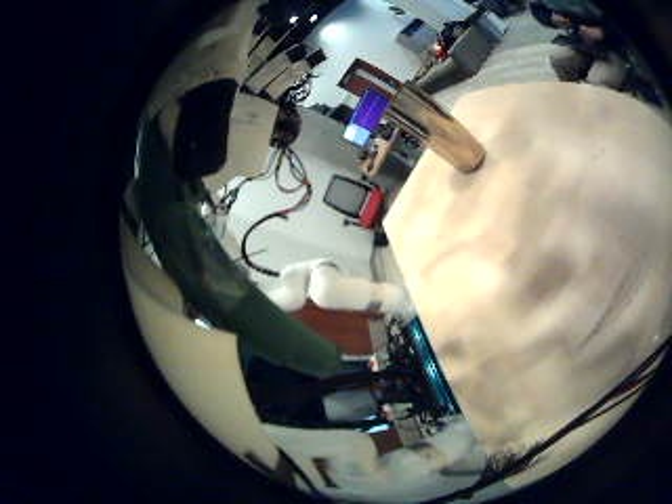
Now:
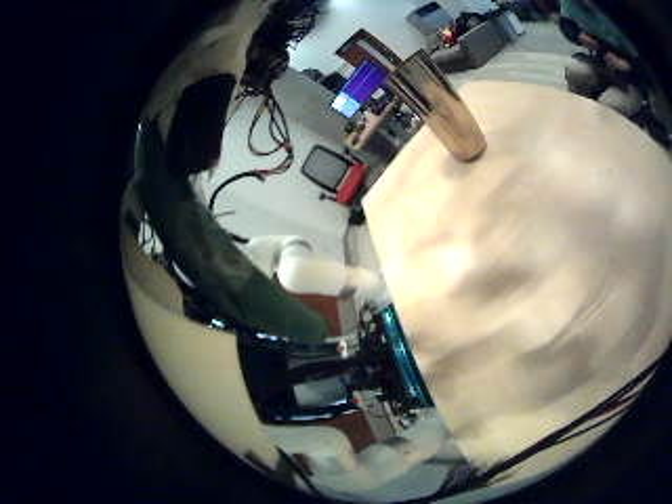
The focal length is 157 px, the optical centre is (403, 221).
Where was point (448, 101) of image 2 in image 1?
[442, 123]
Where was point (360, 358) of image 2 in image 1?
[390, 371]
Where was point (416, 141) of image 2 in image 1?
[425, 160]
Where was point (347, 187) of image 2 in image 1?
[368, 211]
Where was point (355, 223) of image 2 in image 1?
[380, 245]
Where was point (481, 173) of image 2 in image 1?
[485, 180]
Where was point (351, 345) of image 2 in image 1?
[381, 360]
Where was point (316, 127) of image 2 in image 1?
[331, 158]
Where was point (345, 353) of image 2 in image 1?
[375, 369]
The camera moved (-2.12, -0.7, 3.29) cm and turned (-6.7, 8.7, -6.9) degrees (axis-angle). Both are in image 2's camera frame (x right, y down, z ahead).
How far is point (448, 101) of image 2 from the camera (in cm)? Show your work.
Match in image 1: (442, 123)
Lens distortion: too large to triangulate
Depth ≈ 25.8 cm
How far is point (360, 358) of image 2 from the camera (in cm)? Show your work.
Match in image 1: (390, 371)
Lens distortion: too large to triangulate
Depth ≈ 46.1 cm
